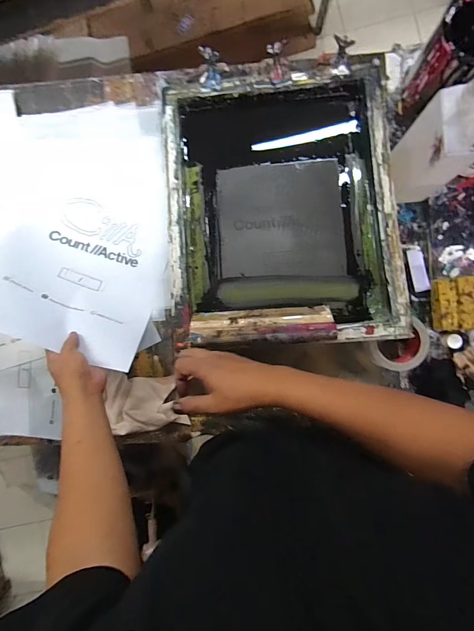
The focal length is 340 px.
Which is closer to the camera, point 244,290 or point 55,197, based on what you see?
point 244,290

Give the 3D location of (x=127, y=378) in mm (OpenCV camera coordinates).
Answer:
(-216, 125, 665)

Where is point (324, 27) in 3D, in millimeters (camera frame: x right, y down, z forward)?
(385, -1277, 1485)

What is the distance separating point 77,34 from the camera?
4.924 ft

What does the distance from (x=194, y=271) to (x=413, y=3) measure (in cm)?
191.2

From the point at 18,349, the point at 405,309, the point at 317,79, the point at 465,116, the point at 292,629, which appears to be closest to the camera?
the point at 292,629

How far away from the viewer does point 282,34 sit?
1637 mm

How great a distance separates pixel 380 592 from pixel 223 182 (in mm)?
651

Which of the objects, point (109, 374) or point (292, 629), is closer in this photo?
point (292, 629)

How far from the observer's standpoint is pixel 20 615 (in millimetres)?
295

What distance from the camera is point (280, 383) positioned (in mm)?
388

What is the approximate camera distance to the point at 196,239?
641 millimetres

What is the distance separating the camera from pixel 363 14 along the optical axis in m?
1.758

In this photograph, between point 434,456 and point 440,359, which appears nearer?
point 434,456

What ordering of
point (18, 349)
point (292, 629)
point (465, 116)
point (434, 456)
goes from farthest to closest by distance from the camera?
point (18, 349), point (465, 116), point (292, 629), point (434, 456)

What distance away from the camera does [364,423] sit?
1.126ft

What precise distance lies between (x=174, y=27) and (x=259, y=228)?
1.489 metres

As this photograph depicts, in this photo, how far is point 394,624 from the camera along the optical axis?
34.7cm

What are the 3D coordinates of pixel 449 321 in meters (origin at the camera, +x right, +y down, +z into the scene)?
(0.376, 0.011, 0.593)

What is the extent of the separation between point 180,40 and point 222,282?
5.132ft

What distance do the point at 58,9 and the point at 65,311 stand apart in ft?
3.949

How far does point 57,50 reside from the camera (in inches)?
58.94

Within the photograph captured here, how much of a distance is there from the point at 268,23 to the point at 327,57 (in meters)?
1.307
